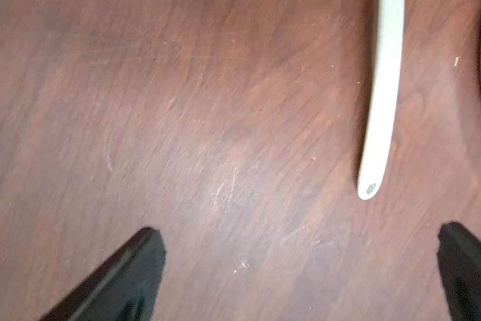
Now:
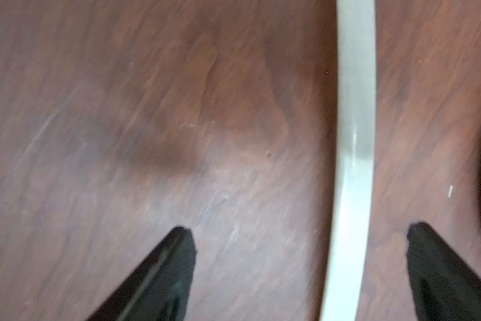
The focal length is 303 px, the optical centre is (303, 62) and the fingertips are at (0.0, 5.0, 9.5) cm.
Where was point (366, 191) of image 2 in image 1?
[397, 50]
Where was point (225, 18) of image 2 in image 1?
out of view
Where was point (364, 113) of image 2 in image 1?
out of view
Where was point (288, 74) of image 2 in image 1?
out of view
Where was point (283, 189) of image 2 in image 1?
[336, 46]
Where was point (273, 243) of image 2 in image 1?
[328, 89]
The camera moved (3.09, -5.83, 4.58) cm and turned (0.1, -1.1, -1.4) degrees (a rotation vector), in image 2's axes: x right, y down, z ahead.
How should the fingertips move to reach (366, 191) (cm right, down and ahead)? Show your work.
Match in image 1: (397, 50)
Lens distortion: small
Without the rotation = (397, 50) rotated by (-0.1, 1.1, 1.4) degrees = (404, 53)
Shift in y = 53 - 191 = -138 px
Pixels from centre = 53 - 62 = -9 px
Depth = (focal length · move down - pixels from centre · move ahead) / shift = (303 · (-5.83) - (-9) · 4.58) / (-138) = (-1766.49 - (-41.22)) / (-138) = -1725.27 / (-138) = 12.5 cm
Right of the camera ≈ 2.6 cm
Down from the camera ≈ 5.0 cm
From the fingertips = (right, down, depth) - fingertips = (2.6, 5.0, 12.5) - (0.0, 5.0, 9.5) = (2.6, 0.0, 3.0) cm
If I closed now, would that point be between the fingertips? no
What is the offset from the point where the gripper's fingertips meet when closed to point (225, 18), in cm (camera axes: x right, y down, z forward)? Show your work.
Match in image 1: out of view, so can't triangulate
Estimated depth ≈ 10.8 cm
Right of the camera = (x - centre x) · depth / focal length = (225 - 303) · 10.8 / 303 = -2.8 cm
Down from the camera = (y - centre y) · depth / focal length = (18 - 62) · 10.8 / 303 = -1.6 cm
From the fingertips = (right, down, depth) - fingertips = (-2.8, -1.6, 10.8) - (0.0, 5.0, 9.5) = (-2.8, -6.6, 1.3) cm
If I closed now, would that point be between the fingertips? no
